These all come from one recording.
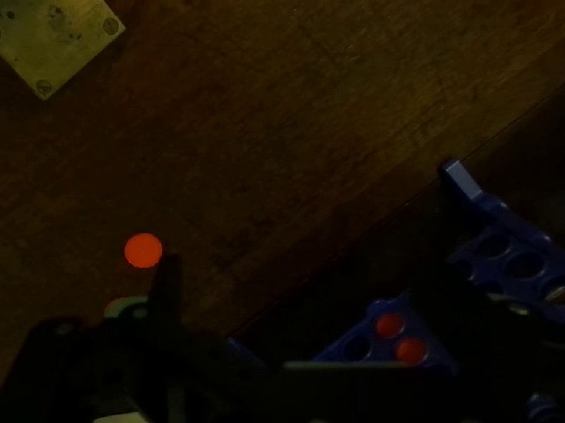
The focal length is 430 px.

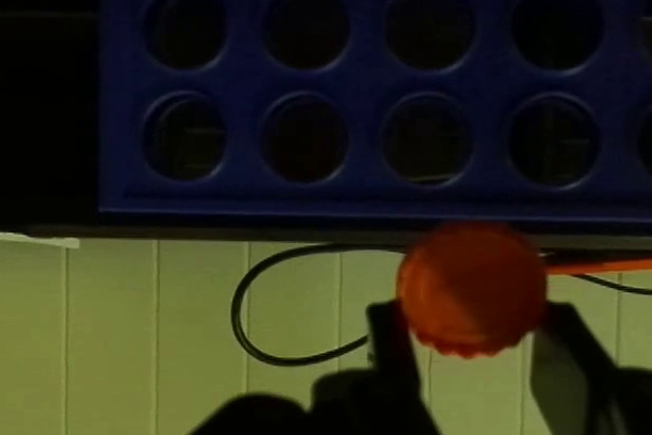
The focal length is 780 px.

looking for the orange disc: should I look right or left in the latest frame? right
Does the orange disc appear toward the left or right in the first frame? left
